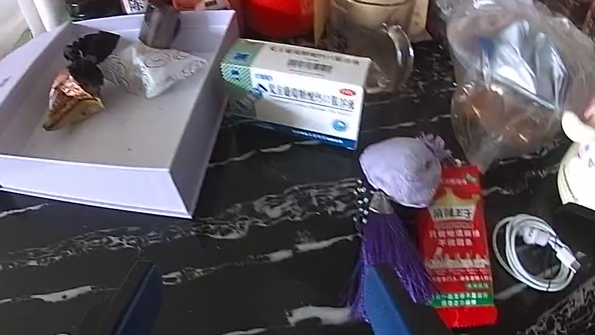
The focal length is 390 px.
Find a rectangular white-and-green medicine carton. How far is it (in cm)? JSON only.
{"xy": [301, 95], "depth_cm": 34.7}
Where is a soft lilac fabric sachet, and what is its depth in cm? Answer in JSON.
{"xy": [402, 177], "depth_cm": 29.8}
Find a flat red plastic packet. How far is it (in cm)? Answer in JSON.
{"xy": [458, 251], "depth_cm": 28.2}
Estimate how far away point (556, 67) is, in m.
0.245
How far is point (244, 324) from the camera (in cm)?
27.8
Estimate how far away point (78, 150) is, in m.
0.401
